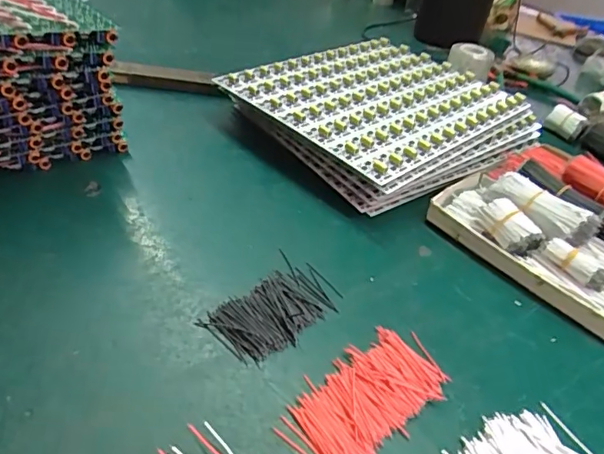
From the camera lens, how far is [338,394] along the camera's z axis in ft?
1.005

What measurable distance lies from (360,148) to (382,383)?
0.714 ft

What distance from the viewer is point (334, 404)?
0.301 metres

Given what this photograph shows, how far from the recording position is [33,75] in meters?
0.381

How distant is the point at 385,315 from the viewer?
0.368 meters

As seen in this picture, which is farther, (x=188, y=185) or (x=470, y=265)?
(x=188, y=185)

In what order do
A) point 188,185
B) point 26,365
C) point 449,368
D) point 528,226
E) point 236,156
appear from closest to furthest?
point 26,365 → point 449,368 → point 528,226 → point 188,185 → point 236,156

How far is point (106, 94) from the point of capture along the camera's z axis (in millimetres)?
438

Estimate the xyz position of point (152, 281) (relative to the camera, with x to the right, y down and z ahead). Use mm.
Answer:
(-110, 40, 364)

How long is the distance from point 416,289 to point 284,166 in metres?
0.198

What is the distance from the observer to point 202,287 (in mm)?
364

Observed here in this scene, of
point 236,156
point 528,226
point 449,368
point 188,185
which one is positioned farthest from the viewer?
point 236,156

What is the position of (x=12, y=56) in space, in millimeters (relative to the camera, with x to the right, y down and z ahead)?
(-216, -127, 369)

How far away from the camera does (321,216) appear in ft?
1.445

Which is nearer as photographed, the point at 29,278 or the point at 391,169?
the point at 29,278

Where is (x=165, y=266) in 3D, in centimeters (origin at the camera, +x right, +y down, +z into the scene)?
(-10.4, 3.0, 37.7)

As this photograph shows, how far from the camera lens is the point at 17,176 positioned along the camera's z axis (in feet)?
1.503

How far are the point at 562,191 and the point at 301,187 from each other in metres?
0.237

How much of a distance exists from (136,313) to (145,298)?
1.4 cm

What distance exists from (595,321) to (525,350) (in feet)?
0.206

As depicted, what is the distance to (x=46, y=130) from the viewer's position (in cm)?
43.0

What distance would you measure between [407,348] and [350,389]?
2.15 inches

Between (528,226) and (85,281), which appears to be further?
(528,226)
